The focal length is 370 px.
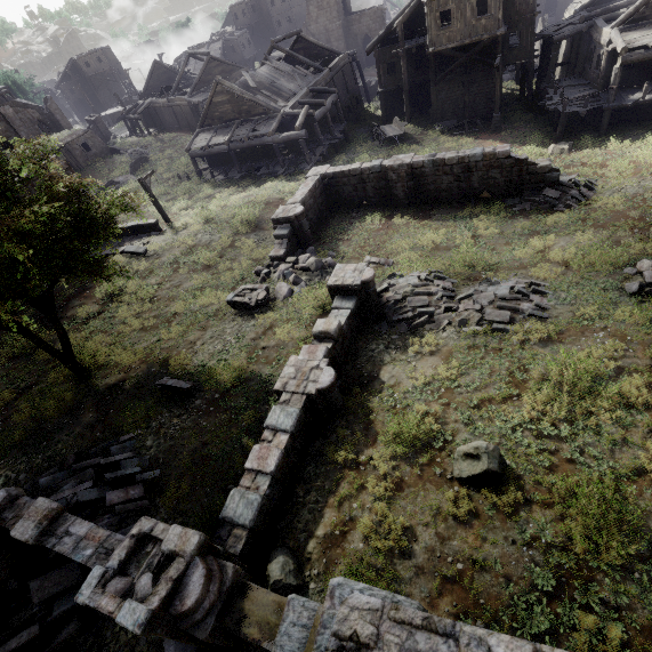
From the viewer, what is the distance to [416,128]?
102 ft

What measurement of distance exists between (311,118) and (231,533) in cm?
2870

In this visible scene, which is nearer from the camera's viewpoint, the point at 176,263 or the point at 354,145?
the point at 176,263

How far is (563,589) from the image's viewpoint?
228 inches

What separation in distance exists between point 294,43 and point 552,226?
3482cm

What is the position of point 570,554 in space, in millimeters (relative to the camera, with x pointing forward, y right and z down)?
(6002, 4124, 3844)

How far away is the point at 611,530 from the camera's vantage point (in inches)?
240

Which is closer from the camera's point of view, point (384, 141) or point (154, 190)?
point (384, 141)

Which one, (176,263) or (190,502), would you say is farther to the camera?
(176,263)

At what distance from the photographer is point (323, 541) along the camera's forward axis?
313 inches

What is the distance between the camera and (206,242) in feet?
71.1

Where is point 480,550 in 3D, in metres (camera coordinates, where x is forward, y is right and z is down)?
(6.64, 2.86, 4.15)

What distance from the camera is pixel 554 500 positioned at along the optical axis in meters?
6.85

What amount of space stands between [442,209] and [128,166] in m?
32.7

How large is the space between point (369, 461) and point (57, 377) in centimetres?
1351

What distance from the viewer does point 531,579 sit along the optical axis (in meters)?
5.92

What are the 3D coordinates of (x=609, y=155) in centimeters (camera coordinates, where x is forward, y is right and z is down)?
(2025, 1610, -967)

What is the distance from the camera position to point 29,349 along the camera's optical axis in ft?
54.4

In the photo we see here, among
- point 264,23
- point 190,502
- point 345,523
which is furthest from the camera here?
point 264,23

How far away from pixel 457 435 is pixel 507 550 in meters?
2.78

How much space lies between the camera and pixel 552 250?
14.3m

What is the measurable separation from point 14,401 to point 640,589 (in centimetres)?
1934

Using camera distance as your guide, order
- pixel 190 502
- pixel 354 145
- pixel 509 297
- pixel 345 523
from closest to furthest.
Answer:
pixel 345 523, pixel 190 502, pixel 509 297, pixel 354 145
